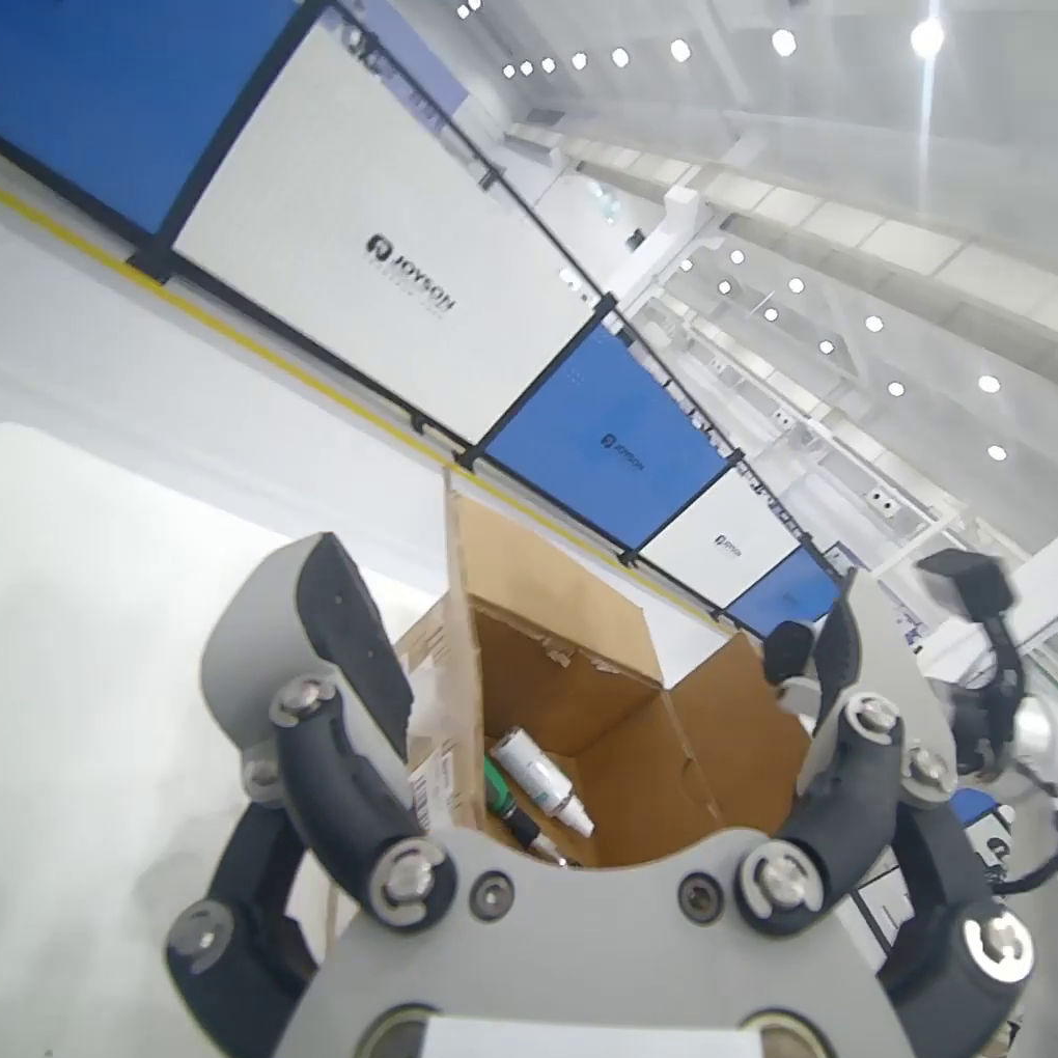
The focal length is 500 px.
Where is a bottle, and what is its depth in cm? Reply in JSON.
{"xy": [544, 777], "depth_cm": 51.0}
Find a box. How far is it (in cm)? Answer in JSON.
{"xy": [561, 666], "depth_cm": 49.8}
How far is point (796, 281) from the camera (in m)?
7.00
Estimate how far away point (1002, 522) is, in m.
5.62
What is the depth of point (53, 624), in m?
0.31
